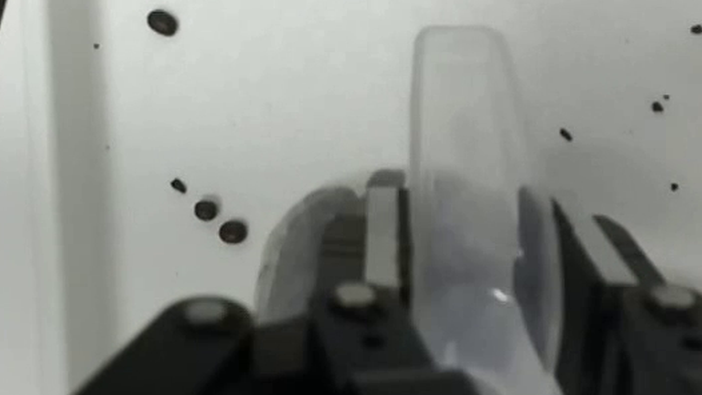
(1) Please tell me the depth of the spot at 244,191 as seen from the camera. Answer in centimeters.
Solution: 36 cm
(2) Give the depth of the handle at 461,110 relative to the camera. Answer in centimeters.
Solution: 19 cm
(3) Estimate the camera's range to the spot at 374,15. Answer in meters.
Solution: 0.34 m
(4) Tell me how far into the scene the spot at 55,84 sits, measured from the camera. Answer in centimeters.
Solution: 36 cm
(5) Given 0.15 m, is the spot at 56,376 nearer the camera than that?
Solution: no
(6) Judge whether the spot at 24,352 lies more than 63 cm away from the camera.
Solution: no
